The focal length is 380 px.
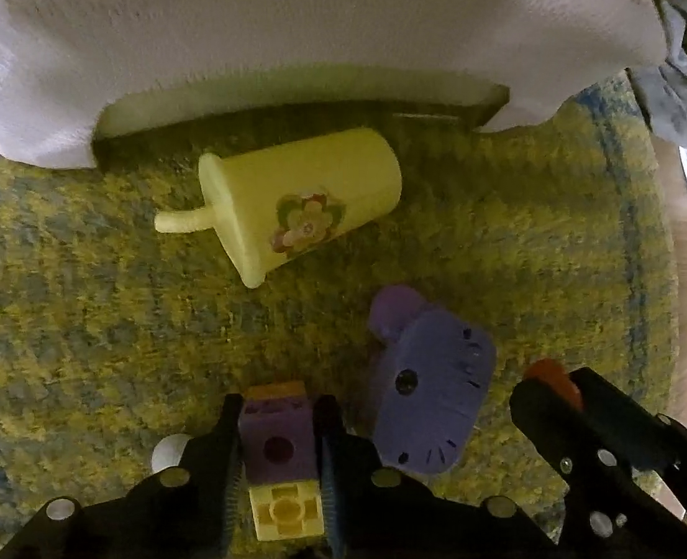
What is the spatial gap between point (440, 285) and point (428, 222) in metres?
0.026

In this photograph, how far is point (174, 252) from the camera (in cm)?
12.4

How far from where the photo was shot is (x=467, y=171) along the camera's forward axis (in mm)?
162

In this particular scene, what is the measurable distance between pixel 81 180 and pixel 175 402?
0.090 metres

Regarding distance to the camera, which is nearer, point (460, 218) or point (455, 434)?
point (455, 434)

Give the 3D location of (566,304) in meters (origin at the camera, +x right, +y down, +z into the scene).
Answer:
(0.120, 0.011, 0.178)

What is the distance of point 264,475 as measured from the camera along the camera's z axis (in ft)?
0.308

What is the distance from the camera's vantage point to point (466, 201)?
6.32 inches

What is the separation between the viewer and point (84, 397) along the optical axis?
113mm

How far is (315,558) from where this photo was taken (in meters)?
0.124

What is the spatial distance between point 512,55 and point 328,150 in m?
0.062

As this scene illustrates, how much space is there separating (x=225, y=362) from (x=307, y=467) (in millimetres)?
51

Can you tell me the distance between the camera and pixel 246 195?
0.094 m

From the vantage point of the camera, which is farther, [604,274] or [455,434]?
[604,274]

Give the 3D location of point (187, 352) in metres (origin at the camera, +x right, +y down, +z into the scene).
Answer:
(-0.054, 0.025, 0.125)

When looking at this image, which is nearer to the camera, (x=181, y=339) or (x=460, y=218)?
(x=181, y=339)

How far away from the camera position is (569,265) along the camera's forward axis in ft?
0.590

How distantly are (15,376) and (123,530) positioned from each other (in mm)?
100

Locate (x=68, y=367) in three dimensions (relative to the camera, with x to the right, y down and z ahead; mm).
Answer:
(-100, 32, 111)

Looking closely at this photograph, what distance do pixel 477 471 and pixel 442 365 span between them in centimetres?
8.5

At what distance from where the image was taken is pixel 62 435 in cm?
10.8
